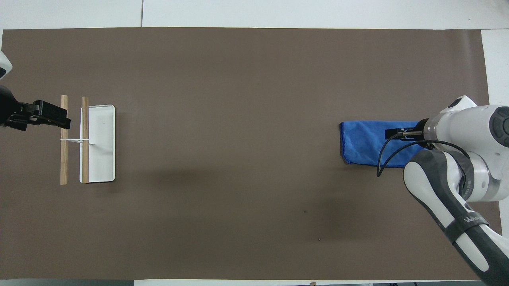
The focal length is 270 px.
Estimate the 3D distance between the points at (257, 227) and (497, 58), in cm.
94.5
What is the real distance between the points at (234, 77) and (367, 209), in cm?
58.8
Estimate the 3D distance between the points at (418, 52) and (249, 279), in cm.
89.5
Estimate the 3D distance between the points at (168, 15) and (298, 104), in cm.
52.5
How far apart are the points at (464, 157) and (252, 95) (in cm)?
57.4
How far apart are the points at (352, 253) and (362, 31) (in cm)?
70.5
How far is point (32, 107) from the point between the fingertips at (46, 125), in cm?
11.3
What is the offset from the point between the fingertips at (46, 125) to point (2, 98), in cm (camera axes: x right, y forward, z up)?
3.4, -13.2, 3.4
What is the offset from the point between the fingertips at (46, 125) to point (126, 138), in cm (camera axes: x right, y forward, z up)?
2.2, 29.7, -1.9
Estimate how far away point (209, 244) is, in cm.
82.2
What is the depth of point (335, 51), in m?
0.889
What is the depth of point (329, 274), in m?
0.815
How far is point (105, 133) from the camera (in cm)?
85.0
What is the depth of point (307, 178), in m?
0.847
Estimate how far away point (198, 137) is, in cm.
86.2
